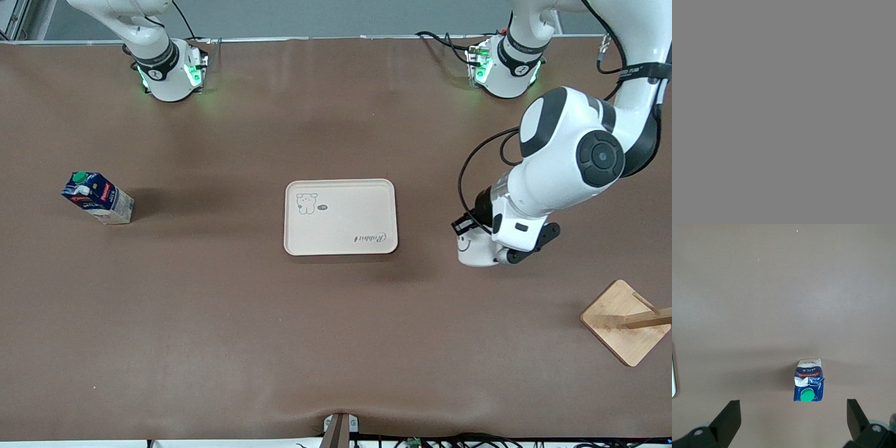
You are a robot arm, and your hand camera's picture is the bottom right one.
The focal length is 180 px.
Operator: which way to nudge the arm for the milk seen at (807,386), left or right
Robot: right
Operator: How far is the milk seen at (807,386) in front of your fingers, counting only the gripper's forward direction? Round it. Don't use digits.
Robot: ten inches
